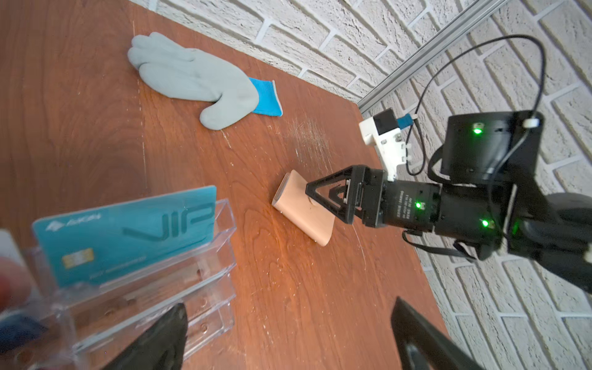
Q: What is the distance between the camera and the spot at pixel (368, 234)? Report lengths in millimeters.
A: It's about 453 millimeters away.
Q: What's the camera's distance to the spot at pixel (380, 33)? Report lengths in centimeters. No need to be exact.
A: 48 centimeters, roughly.
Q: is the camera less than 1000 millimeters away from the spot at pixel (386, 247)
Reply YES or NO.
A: YES.
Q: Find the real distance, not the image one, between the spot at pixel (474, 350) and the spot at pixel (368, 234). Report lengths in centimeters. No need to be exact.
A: Roughly 42 centimeters in a straight line.
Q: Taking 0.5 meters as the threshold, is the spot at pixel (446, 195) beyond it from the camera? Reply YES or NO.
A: NO.
